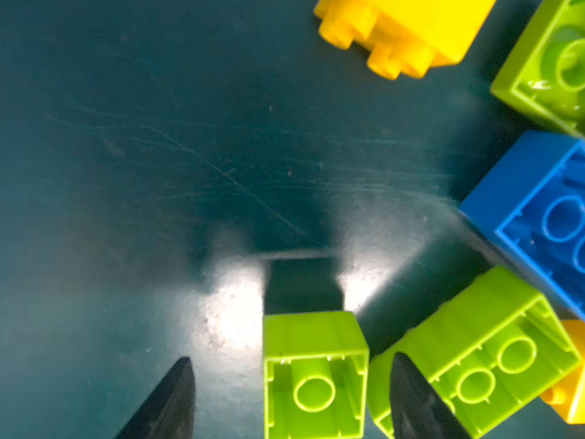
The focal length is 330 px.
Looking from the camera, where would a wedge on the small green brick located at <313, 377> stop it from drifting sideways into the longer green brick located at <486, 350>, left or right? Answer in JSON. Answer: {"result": "right"}
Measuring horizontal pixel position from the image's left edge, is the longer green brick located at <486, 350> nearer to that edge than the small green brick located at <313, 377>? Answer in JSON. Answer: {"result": "no"}
